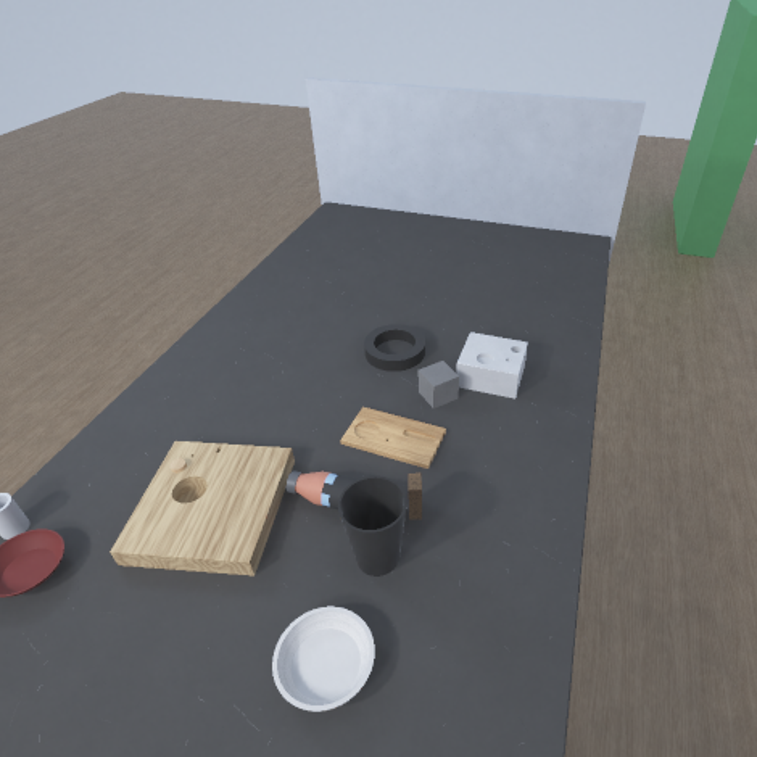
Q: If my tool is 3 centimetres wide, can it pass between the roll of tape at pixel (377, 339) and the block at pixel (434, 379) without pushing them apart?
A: Yes
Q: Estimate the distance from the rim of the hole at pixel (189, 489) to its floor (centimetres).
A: 3 centimetres
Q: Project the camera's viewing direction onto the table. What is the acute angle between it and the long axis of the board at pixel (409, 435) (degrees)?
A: 63°
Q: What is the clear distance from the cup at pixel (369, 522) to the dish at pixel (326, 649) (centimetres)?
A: 6 centimetres
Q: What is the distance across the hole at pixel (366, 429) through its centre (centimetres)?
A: 4 centimetres
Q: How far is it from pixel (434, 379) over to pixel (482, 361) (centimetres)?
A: 10 centimetres
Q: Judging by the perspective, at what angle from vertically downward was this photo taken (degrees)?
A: 50°
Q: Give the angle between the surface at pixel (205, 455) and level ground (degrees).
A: 0°
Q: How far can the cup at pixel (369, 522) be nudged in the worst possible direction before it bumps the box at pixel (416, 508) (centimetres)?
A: 3 centimetres
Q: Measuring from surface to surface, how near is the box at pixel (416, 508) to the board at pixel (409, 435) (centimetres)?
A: 6 centimetres
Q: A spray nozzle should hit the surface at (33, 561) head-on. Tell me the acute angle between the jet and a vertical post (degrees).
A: 0°
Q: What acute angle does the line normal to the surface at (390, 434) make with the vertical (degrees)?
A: 0°
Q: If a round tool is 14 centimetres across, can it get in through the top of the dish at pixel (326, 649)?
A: No
